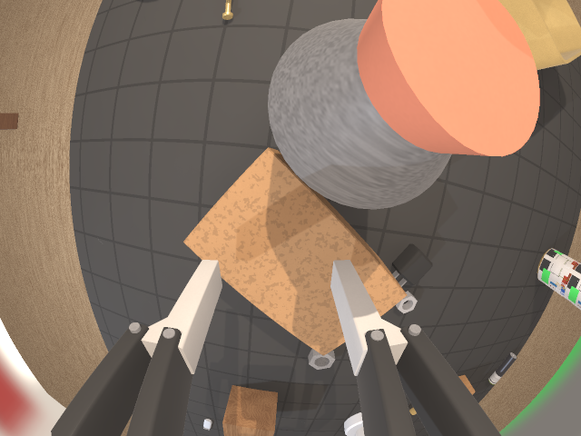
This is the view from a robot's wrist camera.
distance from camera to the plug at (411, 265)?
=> 18.3 centimetres
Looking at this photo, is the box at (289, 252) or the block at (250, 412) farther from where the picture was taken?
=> The block
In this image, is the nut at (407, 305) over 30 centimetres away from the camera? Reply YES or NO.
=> NO
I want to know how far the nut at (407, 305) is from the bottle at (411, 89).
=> 24.4 centimetres
